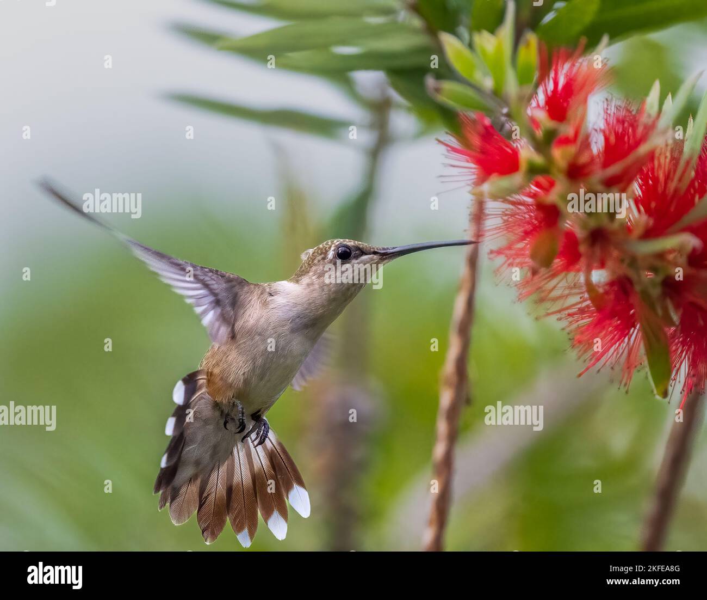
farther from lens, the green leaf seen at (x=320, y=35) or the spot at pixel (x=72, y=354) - The spot at pixel (x=72, y=354)
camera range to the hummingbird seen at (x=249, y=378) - 240 millimeters
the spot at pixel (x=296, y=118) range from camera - 261 millimeters
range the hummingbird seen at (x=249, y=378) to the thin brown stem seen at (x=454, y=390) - 45 millimeters
